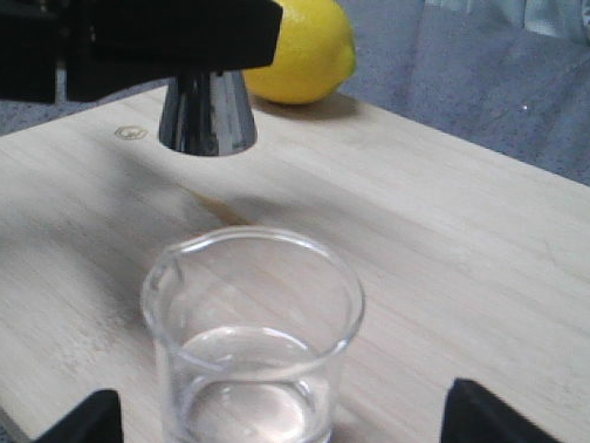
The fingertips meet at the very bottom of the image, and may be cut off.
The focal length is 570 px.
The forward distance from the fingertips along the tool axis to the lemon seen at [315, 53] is 0.238 meters.
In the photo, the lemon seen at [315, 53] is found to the right of the gripper.
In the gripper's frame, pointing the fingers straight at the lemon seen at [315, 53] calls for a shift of 0.018 meters to the right and 0.071 meters up.
